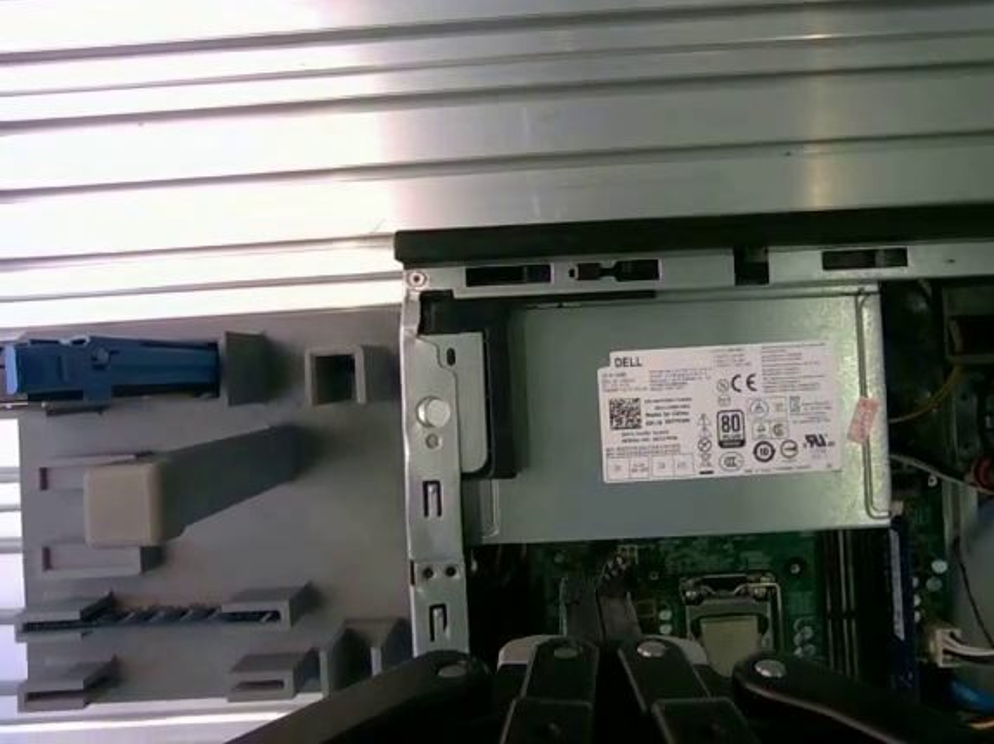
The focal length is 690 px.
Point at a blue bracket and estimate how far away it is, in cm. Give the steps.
Position in the image: (94, 371)
Edges: (111, 338), (111, 398)
Apparent size = 398 - 338 = 60 px
Physical size ≈ 2.3 cm
Distance = focal length · physical size / apparent size = 690 · 2.3 / 60 = 26.4 cm
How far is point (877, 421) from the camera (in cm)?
22.0
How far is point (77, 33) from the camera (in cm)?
39.1
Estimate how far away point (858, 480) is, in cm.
22.0
